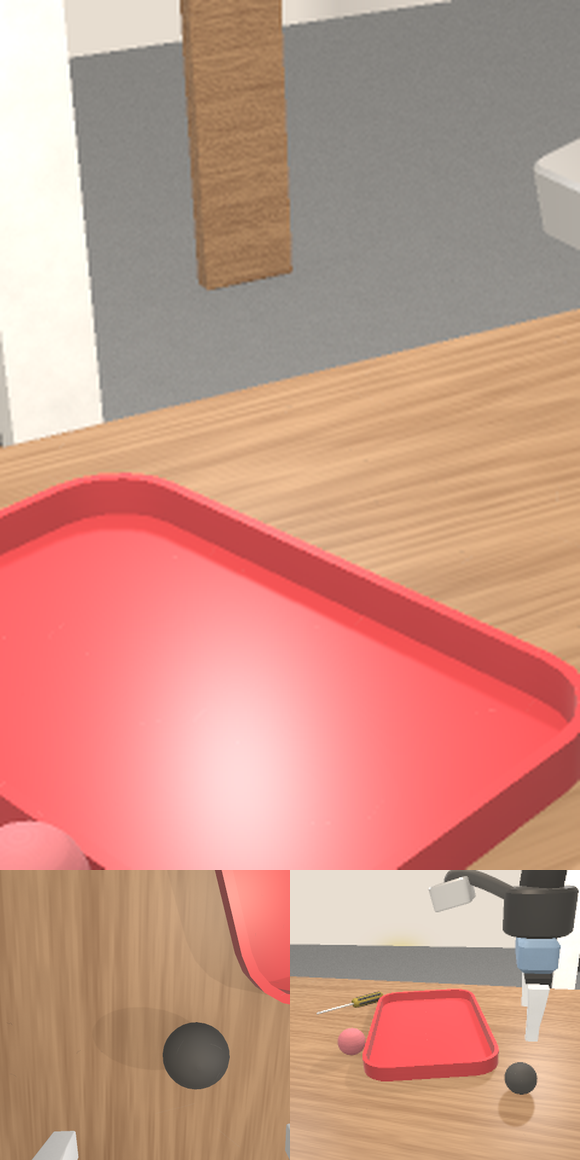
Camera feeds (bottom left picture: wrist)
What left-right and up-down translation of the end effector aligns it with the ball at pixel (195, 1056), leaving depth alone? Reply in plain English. The end effector points straight at the ball at pixel (195, 1056) after shifting 0.009 m to the right and 0.009 m up.
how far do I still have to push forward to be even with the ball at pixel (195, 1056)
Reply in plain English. Along the gripper's pointing direction, the ball at pixel (195, 1056) lies ahead of the fingertips by 0.067 m.
